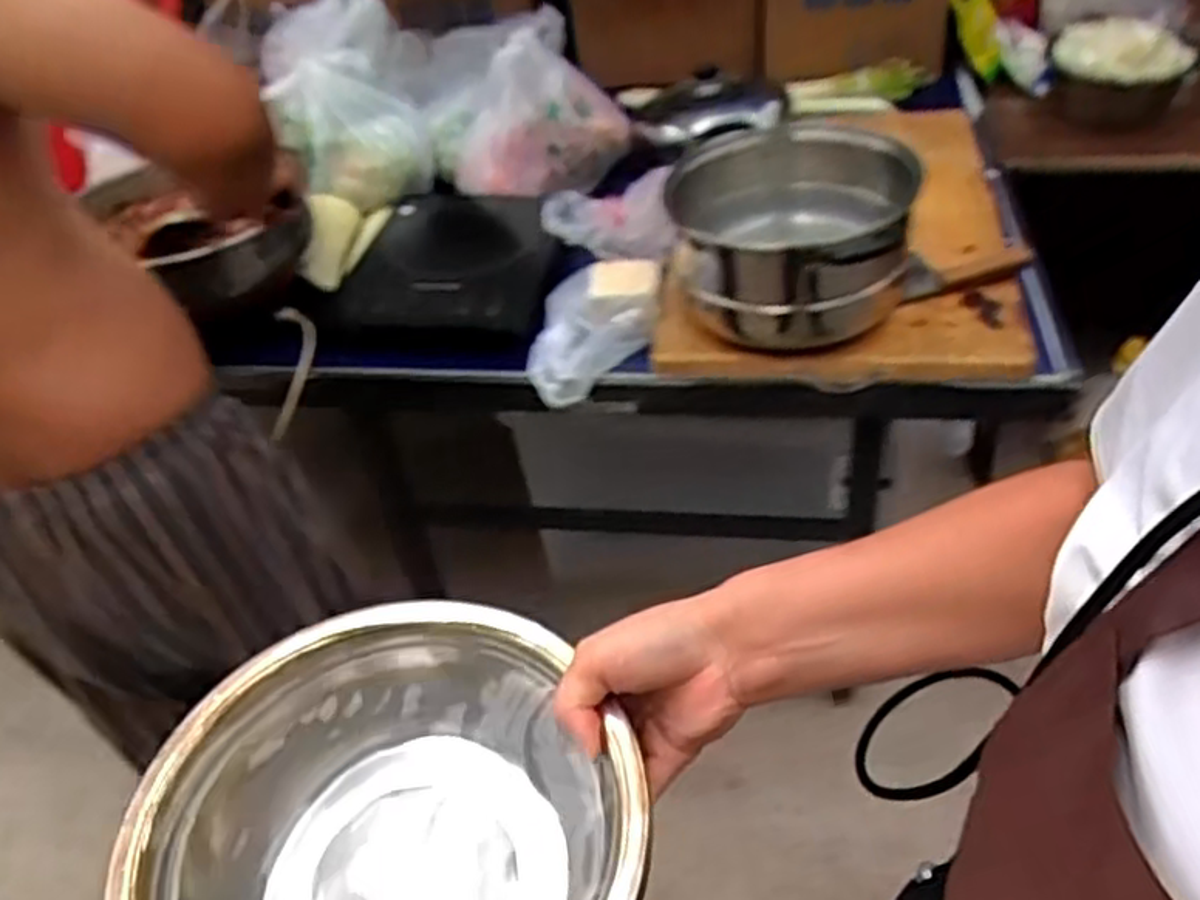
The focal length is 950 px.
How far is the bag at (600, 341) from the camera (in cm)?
114.7
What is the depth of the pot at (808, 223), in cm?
111.7
